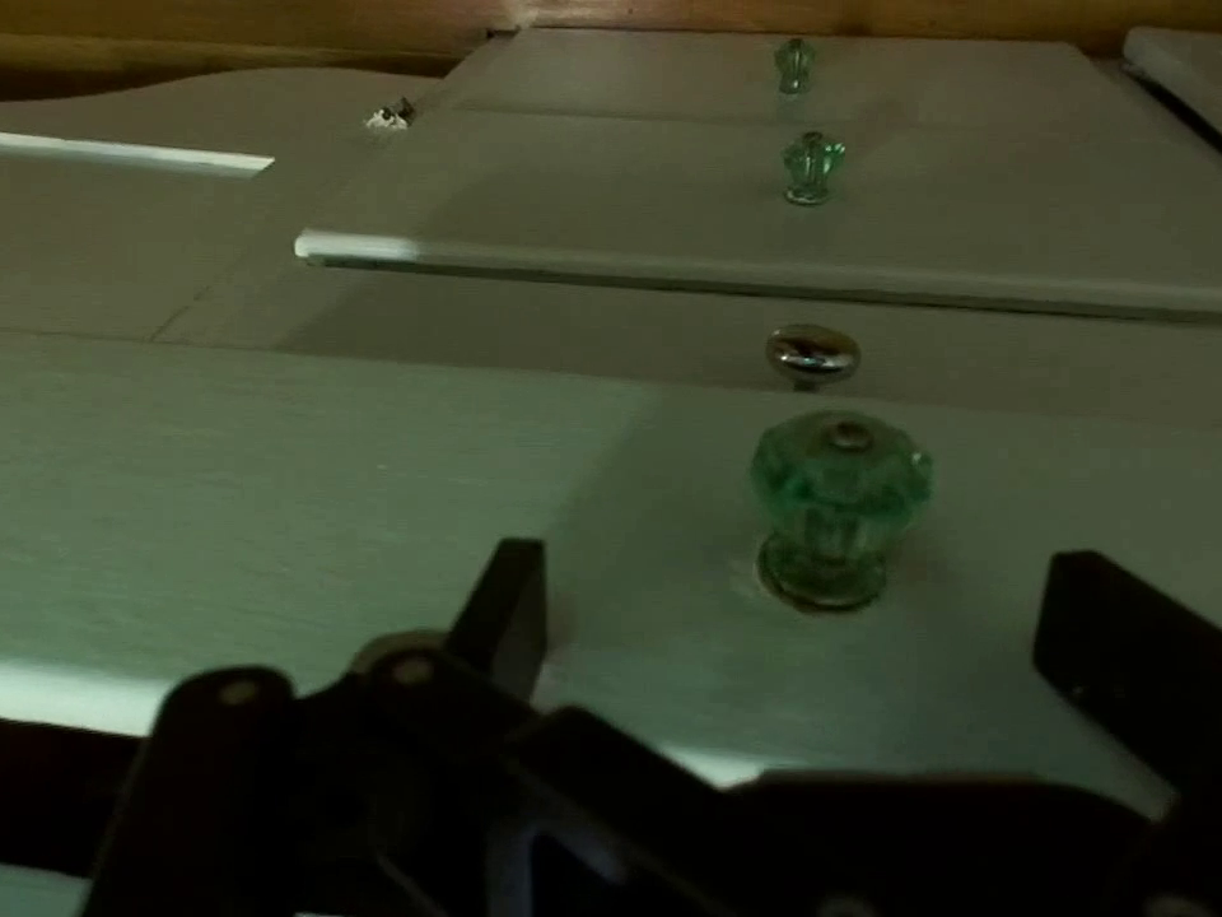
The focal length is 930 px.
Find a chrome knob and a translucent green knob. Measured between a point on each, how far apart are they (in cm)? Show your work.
Chrome knob: at (812, 352), depth ≈ 29.8 cm
Translucent green knob: at (840, 473), depth ≈ 15.5 cm
Gap in the image plane ≈ 4.6 cm
Depth gap = 29.8 − 15.5 = 14.3 cm
Distance = √(gap in the image plane² + depth gap²) = √(4.6² + 14.3²) = 15.0 cm
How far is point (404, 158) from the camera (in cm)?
50.1
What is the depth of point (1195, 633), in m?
0.124
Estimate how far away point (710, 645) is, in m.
0.160
